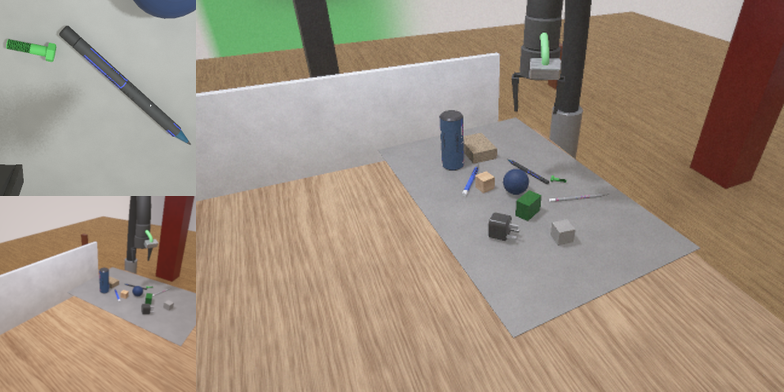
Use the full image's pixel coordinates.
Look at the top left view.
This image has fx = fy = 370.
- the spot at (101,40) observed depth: 10.8 in.
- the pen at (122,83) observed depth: 10.9 in.
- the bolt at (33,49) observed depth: 10.5 in.
